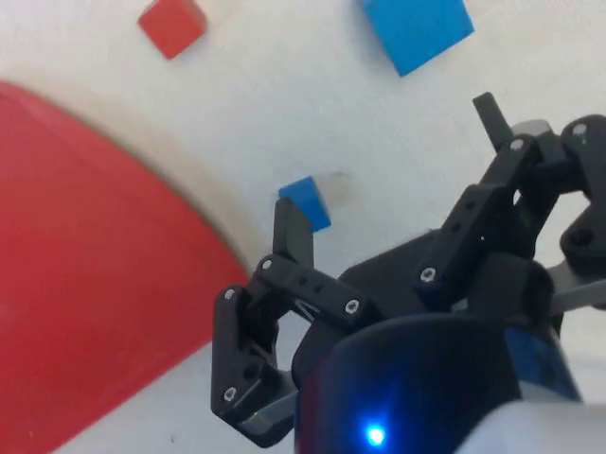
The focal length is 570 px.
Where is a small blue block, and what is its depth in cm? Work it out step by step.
Pixel: (304, 193)
Endpoints: (294, 183), (316, 231)
Apparent size = sqrt((316 - 294)^2 + (231 - 183)^2) = 53 px
Real size: about 4.0 cm
Depth = focal length * real size / apparent size = 570 * 4.0 / 53 = 43.0 cm
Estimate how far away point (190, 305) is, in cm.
49.4
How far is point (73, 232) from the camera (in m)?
0.444
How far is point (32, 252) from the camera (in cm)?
45.2
